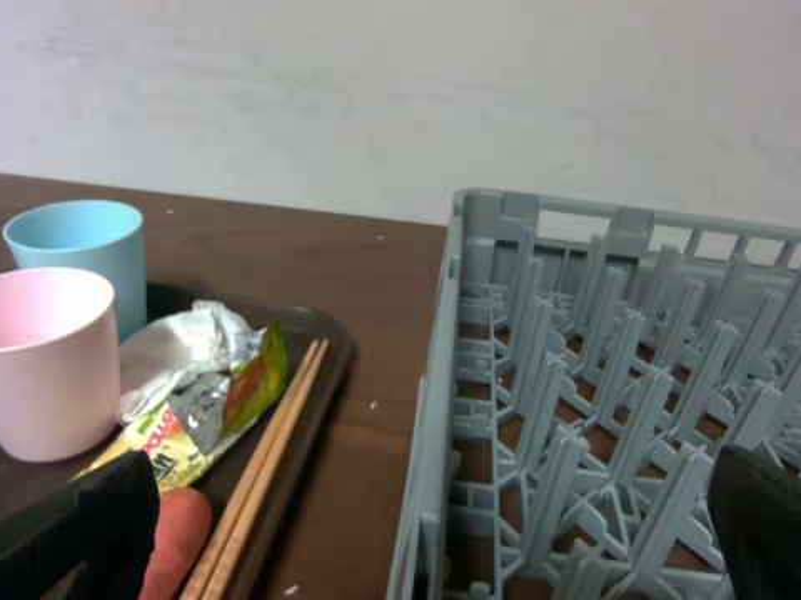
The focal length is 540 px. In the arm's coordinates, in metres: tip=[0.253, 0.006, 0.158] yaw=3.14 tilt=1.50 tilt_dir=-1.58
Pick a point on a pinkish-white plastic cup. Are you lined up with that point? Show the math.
Pinkish-white plastic cup: pixel (24, 327)
Where the gripper would land if lowered straight down: below the image
Error right in the image: about -0.217 m
Error up in the image: about 0.179 m
Image right, in the arm's axes = (cos(yaw), sin(yaw)) = (cos(3.14), sin(3.14)) = (-1.000, 0.002)
Image up, in the arm's axes = (-sin(yaw), cos(yaw)) = (-0.002, -1.000)
Move = error right * image right + error up * image up = -0.217 * (-1.000, 0.002) + 0.179 * (-0.002, -1.000) = (0.217, -0.179) m
Target = tip + move = (0.253, 0.006) + (0.217, -0.179) = (0.470, -0.173) m
Length of the move = sqrt(0.217^2 + (-0.179)^2) = 0.281 m
Lined up (within 0.02 m)? 0.281 >= 0.02, so no
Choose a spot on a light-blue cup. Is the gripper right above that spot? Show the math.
Light-blue cup: pixel (82, 234)
Where the gripper would land if lowered straight down: below the image
Error right in the image: about -0.232 m
Error up in the image: about 0.267 m
Image right, in the arm's axes = (cos(yaw), sin(yaw)) = (cos(3.14), sin(3.14)) = (-1.000, 0.002)
Image up, in the arm's axes = (-sin(yaw), cos(yaw)) = (-0.002, -1.000)
Move = error right * image right + error up * image up = -0.232 * (-1.000, 0.002) + 0.267 * (-0.002, -1.000) = (0.231, -0.267) m
Target = tip + move = (0.253, 0.006) + (0.231, -0.267) = (0.484, -0.261) m
Length of the move = sqrt(0.231^2 + (-0.267)^2) = 0.353 m
Lined up (within 0.02 m)? 0.353 >= 0.02, so no
